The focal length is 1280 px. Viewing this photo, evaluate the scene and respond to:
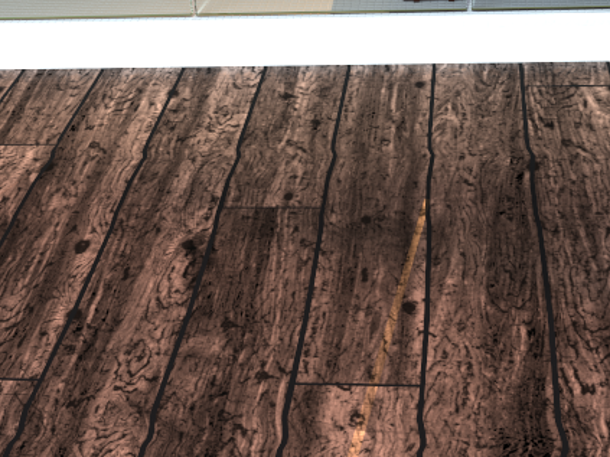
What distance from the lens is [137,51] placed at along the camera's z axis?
3.27m

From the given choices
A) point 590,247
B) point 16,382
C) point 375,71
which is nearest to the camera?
point 16,382

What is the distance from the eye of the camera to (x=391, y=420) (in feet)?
6.59

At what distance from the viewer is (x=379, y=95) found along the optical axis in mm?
3060

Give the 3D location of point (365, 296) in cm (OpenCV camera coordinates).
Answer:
(11, 12, 231)

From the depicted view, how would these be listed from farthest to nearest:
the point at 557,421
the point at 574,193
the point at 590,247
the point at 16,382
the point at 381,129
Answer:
the point at 381,129 → the point at 574,193 → the point at 590,247 → the point at 16,382 → the point at 557,421

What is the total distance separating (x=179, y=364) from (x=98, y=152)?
858mm

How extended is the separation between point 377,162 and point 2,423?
106 centimetres

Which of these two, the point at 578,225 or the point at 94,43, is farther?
the point at 94,43

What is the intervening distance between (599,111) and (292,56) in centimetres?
79

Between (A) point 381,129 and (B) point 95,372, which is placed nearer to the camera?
(B) point 95,372

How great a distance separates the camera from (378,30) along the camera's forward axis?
3174 mm

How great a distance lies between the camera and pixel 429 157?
276cm

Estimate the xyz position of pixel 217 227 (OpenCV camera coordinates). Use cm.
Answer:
(-18, 0, 256)

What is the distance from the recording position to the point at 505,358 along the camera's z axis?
2129mm

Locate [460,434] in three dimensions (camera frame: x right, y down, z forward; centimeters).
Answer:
(24, 32, 197)

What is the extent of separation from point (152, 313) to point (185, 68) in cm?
113

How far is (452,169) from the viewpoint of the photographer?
2713 mm

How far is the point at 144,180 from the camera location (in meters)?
2.75

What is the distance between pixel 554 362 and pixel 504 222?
461 millimetres

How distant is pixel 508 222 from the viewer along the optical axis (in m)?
2.51

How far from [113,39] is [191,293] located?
112 cm

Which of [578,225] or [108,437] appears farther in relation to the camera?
[578,225]
